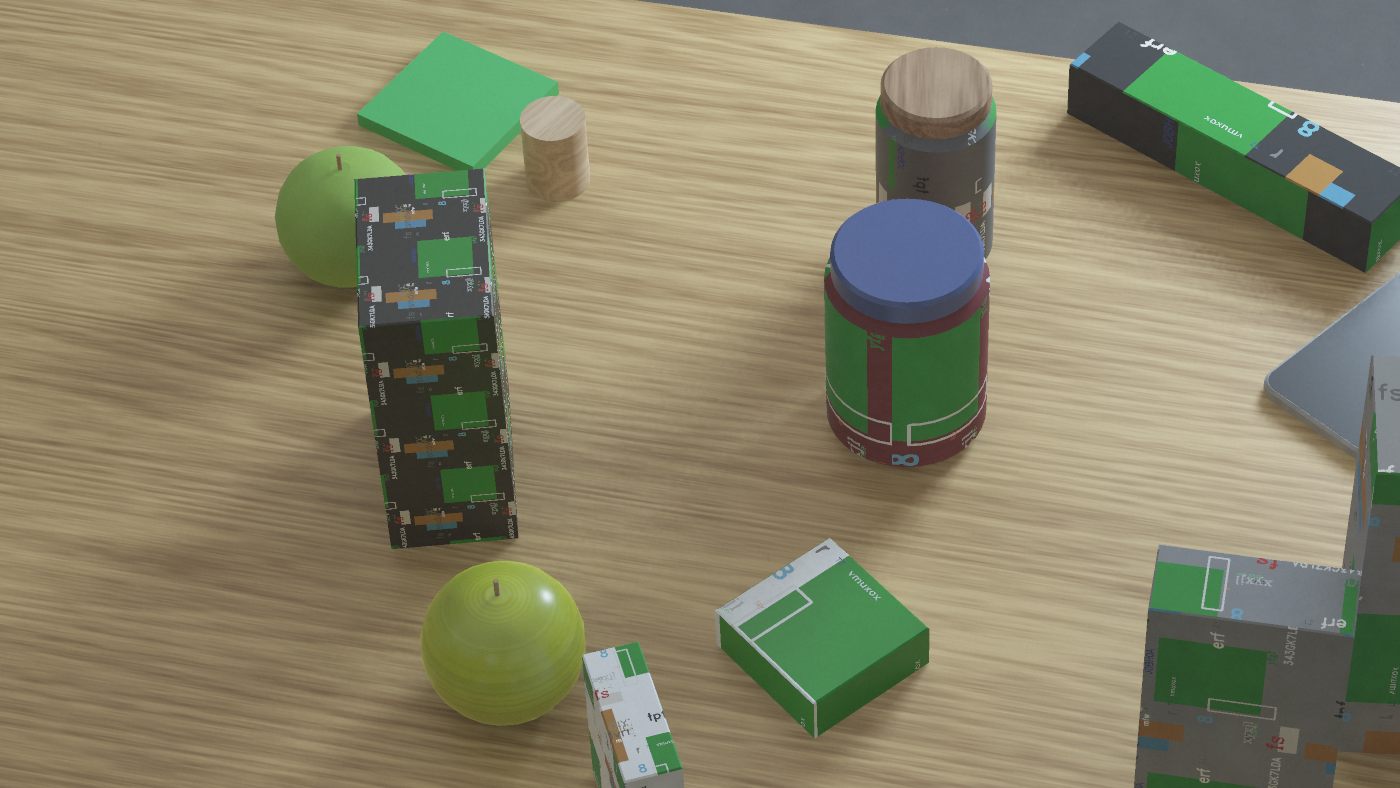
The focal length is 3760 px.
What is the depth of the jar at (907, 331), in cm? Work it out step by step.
Real span ≈ 13.7 cm
Opposite edges: (907, 199), (907, 466)
Apparent span = 466 - 199 = 267 px
Distance = focal length * real span / apparent span = 3760 * 13.7 / 267 = 192.9 cm
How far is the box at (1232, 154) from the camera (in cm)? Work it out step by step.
Real span ≈ 5.8 cm
Opposite edges: (1213, 191), (1263, 97)
Apparent span = sqrt((1263 - 1213)^2 + (191 - 97)^2) = 106 px
Distance = focal length * real span / apparent span = 3760 * 5.8 / 106 = 205.7 cm
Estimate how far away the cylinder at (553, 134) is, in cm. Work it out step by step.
Real span ≈ 5.8 cm
Opposite edges: (550, 96), (559, 201)
Apparent span = sqrt((559 - 550)^2 + (201 - 96)^2) = 105 px
Distance = focal length * real span / apparent span = 3760 * 5.8 / 105 = 207.7 cm
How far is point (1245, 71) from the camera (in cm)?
343.0
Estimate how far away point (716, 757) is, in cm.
179.8
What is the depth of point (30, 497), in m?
1.927
